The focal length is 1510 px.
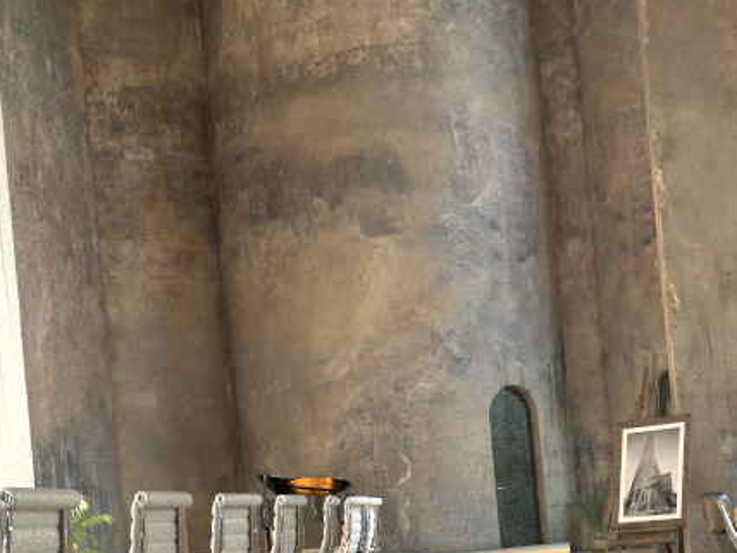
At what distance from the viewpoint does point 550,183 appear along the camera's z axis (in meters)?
23.1

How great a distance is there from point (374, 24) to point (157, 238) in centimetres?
433

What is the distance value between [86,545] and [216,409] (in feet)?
12.1

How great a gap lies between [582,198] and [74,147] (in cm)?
742

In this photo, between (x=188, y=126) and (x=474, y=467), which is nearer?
(x=474, y=467)

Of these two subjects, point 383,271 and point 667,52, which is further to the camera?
point 383,271

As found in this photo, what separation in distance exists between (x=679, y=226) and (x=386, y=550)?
8.02 metres

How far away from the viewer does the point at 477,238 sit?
70.7 ft

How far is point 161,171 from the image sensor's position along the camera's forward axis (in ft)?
74.6

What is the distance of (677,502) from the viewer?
40.0 feet

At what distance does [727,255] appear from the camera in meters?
14.2

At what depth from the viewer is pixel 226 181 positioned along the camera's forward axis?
22894 mm

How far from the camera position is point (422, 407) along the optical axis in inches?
823

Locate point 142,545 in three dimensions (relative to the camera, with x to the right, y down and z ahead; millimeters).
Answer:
(-542, 637, 3561)

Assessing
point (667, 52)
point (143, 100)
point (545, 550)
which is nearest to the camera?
point (667, 52)

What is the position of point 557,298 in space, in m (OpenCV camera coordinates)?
(2.78, 0.35, 22.62)

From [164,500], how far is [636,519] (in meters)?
9.23

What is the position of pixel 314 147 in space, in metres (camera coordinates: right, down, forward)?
(-0.76, -1.76, 21.67)

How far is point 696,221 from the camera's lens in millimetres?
14294

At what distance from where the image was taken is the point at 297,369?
21.5 metres

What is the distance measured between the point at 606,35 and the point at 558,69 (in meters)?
1.14

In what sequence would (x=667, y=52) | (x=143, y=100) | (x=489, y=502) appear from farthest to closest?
1. (x=143, y=100)
2. (x=489, y=502)
3. (x=667, y=52)

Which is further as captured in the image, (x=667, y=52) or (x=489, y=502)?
(x=489, y=502)
